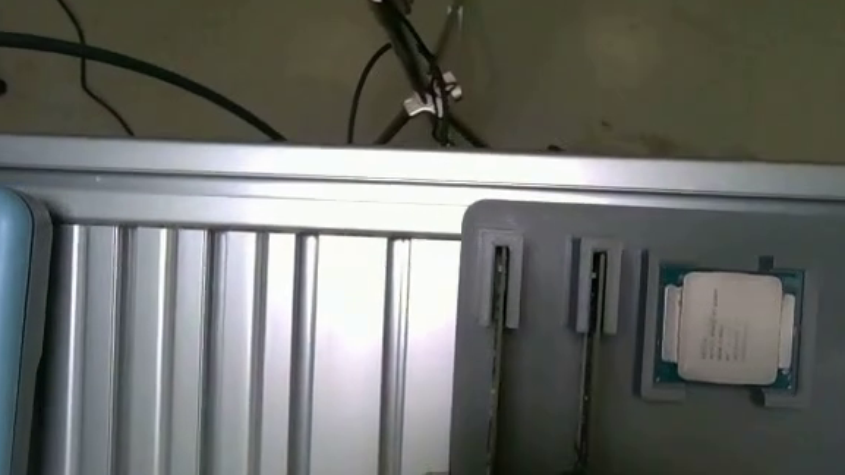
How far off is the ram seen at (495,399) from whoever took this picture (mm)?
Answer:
Depth: 225 mm.
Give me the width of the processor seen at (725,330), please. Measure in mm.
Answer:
Somewhere near 49 mm.
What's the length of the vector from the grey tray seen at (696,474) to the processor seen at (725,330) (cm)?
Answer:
About 6.1 cm.
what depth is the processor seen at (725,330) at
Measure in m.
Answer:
It's roughly 0.218 m from the lens.
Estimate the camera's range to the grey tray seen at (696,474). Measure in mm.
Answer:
Around 232 mm.
